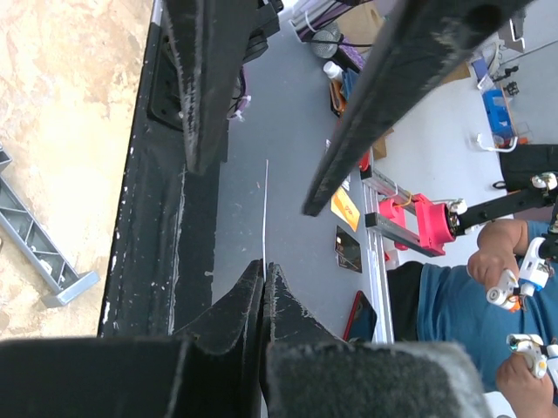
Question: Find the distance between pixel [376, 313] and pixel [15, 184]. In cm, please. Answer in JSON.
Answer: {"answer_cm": 59.8}

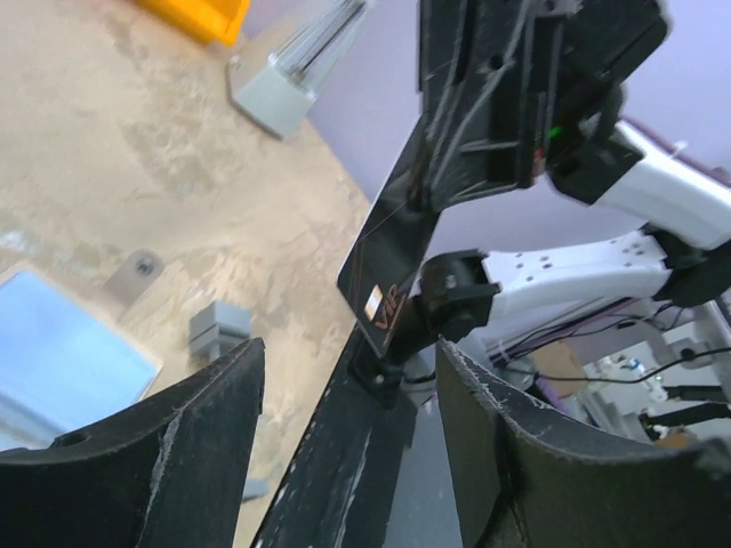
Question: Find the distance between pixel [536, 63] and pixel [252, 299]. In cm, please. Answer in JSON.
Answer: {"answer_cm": 29.3}

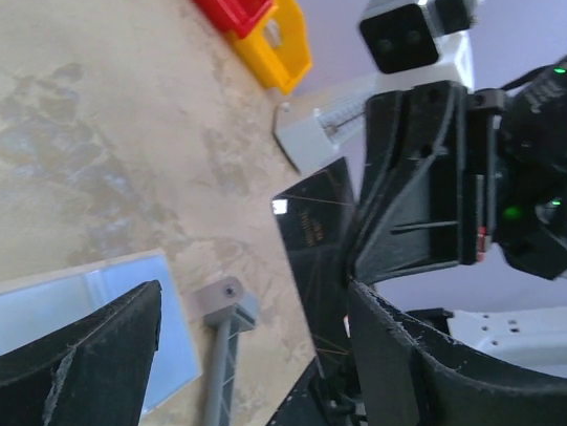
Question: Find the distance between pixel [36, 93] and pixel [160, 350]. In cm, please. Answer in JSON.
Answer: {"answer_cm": 19.2}

